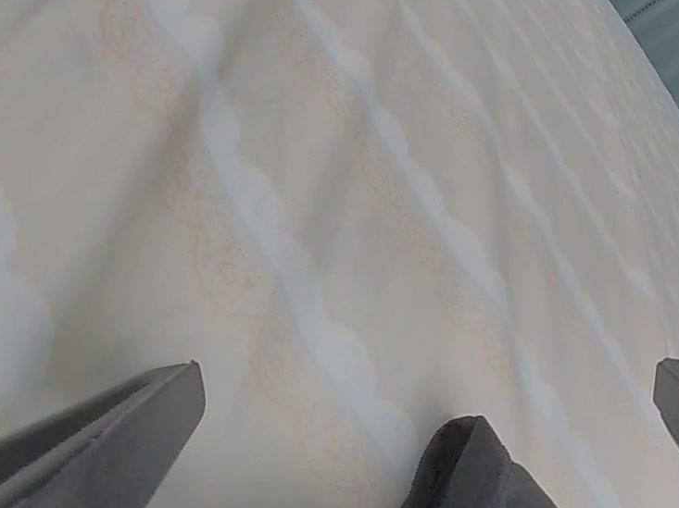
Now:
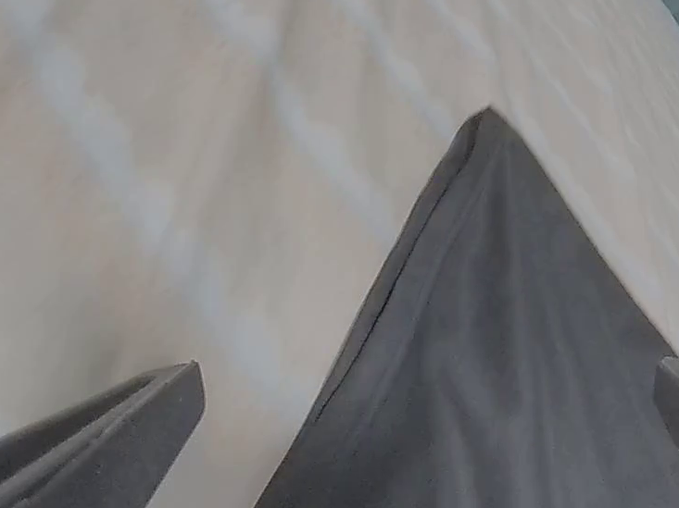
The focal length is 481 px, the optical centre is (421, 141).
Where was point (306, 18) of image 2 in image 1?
[146, 266]
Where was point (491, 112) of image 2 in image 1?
[483, 411]
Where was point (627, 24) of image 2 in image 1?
[666, 181]
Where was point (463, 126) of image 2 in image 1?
[430, 446]
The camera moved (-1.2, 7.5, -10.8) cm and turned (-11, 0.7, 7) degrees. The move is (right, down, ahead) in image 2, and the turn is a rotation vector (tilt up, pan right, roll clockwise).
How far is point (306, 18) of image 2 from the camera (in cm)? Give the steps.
Match in image 1: (146, 266)
Lens distortion: too large to triangulate
Estimated depth ≈ 21.8 cm
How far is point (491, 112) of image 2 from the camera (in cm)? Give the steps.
Match in image 1: (483, 411)
Lens distortion: too large to triangulate
Estimated depth ≈ 27.2 cm
